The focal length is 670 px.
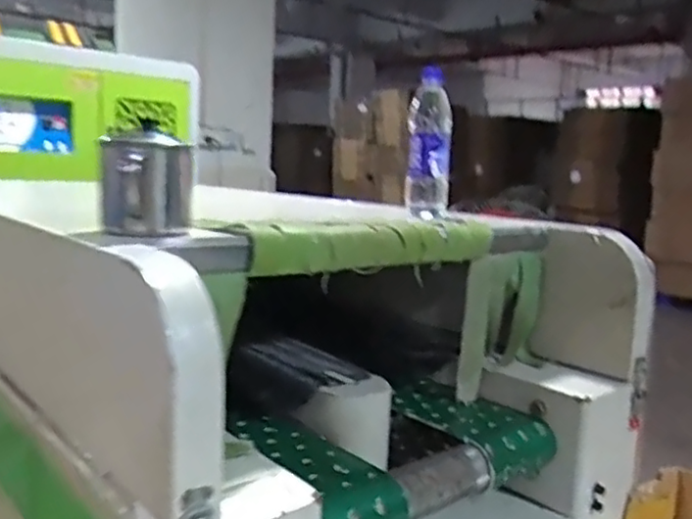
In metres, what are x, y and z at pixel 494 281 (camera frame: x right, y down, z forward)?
(0.206, 0.031, 0.932)

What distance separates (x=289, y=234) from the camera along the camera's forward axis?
68.0cm

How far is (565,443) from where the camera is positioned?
87.9 cm

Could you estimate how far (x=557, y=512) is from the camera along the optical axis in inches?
35.65

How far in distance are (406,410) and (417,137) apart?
0.422m

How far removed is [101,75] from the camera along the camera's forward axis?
2.043 metres

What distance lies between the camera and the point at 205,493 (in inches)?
19.22

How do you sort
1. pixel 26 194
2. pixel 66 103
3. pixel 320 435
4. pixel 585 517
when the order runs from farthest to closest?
1. pixel 66 103
2. pixel 26 194
3. pixel 585 517
4. pixel 320 435

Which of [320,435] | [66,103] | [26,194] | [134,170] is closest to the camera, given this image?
[134,170]

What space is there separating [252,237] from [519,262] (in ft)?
1.468

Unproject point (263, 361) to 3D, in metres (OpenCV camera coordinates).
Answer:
(-0.118, 0.146, 0.955)

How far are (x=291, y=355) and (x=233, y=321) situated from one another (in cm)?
31.2

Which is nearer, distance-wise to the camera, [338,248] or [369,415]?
[338,248]

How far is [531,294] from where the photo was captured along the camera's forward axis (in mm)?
1006

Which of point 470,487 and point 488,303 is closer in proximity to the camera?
point 470,487

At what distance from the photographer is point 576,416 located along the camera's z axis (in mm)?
864

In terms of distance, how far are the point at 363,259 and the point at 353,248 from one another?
0.077 ft

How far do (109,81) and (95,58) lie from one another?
0.104m

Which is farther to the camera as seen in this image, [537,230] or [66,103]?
[66,103]

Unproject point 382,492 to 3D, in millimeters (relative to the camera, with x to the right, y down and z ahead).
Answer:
(38, 243, 700)

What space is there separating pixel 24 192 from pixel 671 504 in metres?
1.493

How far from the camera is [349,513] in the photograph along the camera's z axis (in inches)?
25.89

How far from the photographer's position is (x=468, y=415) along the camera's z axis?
91.6 centimetres
